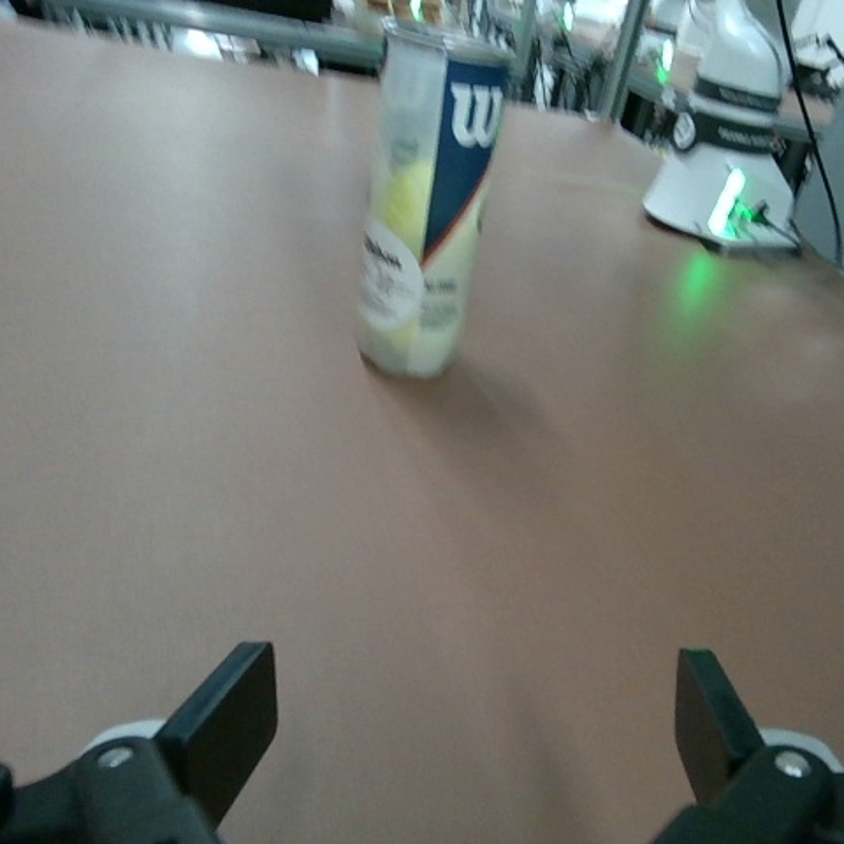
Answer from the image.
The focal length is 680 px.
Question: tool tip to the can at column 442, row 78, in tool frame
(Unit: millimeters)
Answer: 33 mm to the left, 234 mm up, 224 mm forward

